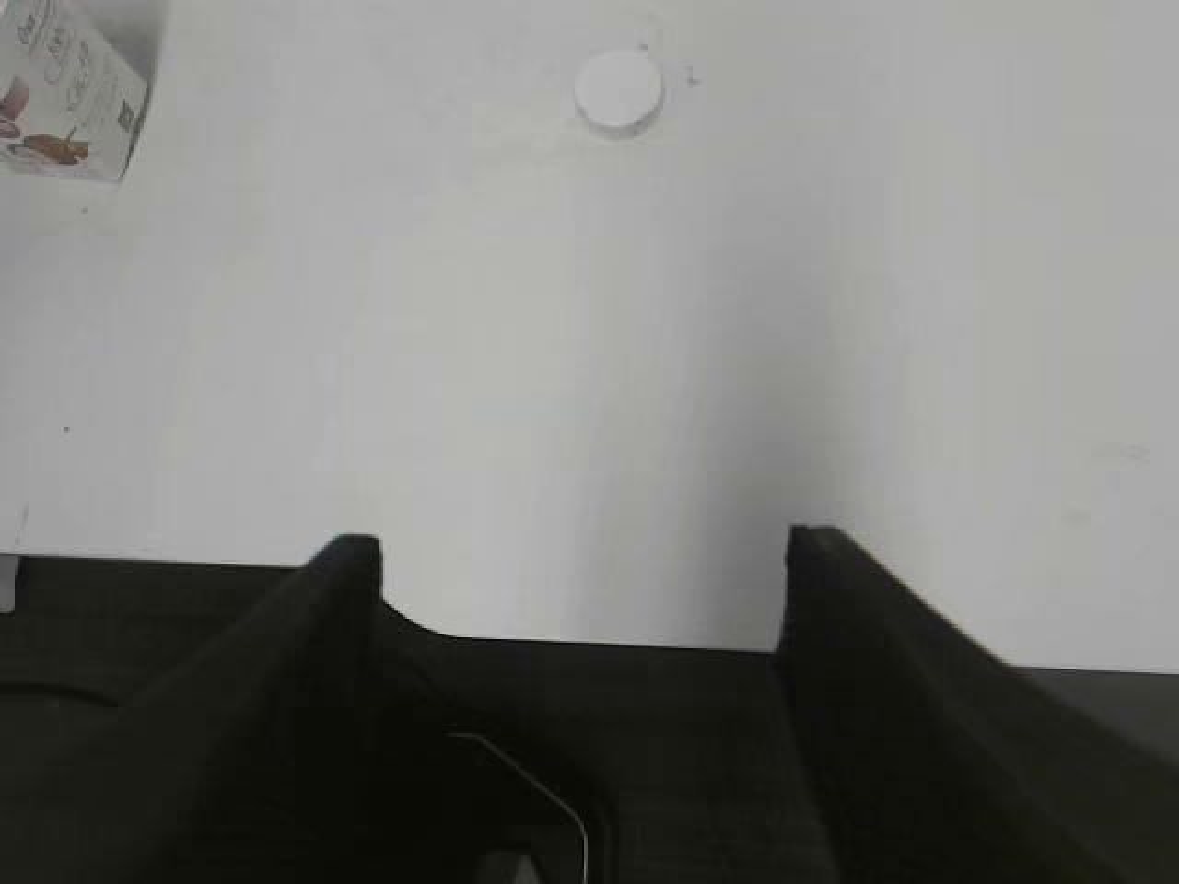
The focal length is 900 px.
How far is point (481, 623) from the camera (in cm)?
35.3
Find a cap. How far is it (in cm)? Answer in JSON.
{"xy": [616, 93], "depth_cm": 41.3}
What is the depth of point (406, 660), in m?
0.35
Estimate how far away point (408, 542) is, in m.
0.36
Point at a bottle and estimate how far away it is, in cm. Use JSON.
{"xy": [65, 93], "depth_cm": 36.9}
